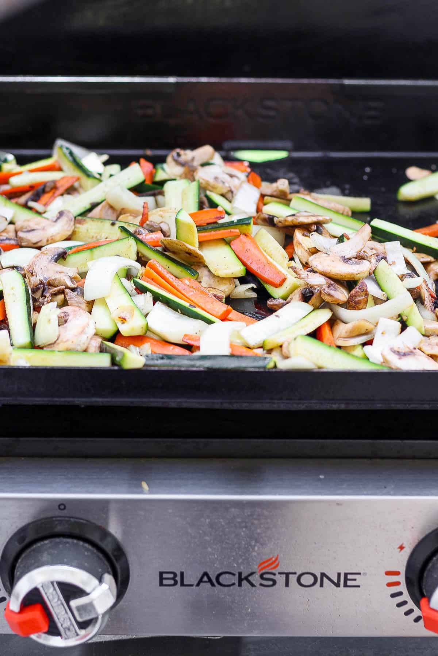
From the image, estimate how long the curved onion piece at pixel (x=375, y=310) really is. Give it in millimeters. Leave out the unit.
48
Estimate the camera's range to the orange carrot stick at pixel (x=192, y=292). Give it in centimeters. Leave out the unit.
55.7
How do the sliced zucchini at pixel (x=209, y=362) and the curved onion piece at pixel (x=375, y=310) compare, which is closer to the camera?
sliced zucchini
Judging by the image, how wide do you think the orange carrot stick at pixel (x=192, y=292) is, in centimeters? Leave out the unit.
1.1
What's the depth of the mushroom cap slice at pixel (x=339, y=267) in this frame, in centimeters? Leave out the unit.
56.3
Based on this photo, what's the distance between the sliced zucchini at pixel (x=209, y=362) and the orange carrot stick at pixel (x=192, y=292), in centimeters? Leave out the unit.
10.9
